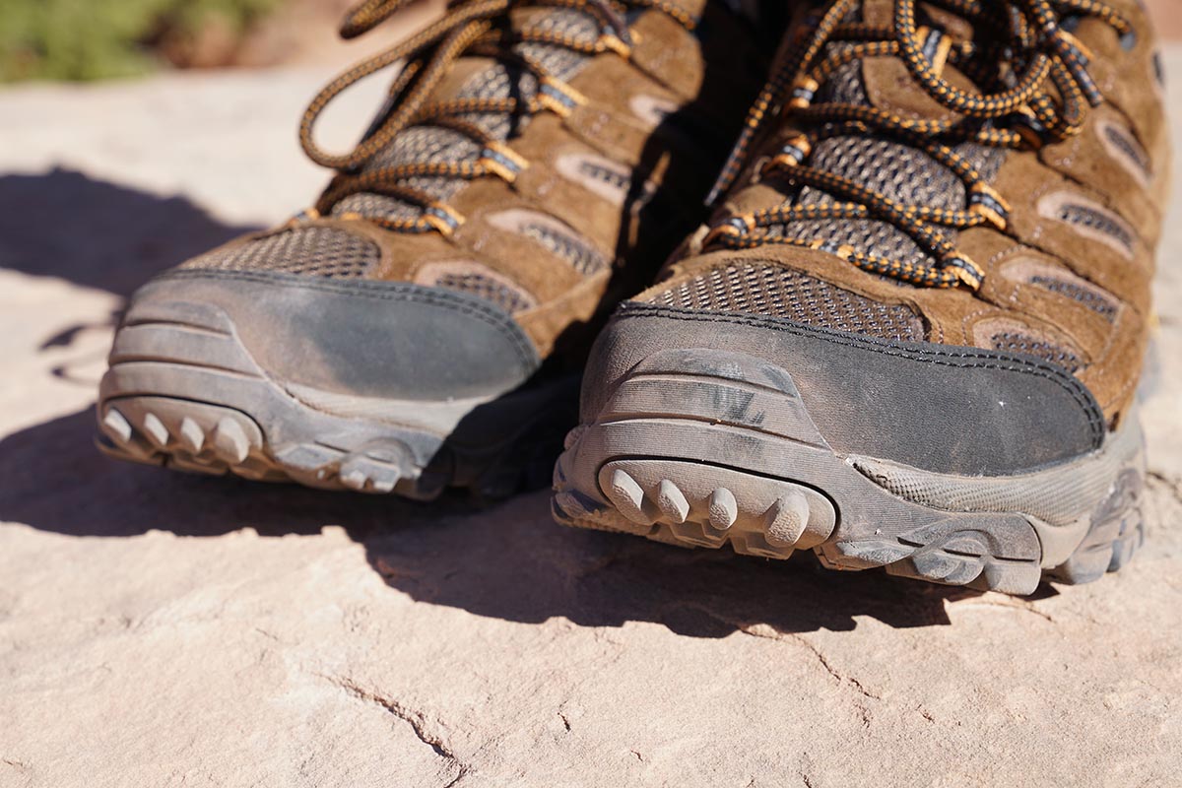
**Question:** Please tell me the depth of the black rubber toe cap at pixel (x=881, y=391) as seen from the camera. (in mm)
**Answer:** 367

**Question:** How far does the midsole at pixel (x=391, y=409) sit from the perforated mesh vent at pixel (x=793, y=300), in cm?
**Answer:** 10.3

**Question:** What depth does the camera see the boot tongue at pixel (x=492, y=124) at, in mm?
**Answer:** 479

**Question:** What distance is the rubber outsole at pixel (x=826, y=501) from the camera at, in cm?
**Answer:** 35.7

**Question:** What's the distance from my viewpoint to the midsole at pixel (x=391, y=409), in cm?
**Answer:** 42.6

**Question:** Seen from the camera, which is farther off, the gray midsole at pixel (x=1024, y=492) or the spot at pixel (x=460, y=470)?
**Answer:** spot at pixel (x=460, y=470)

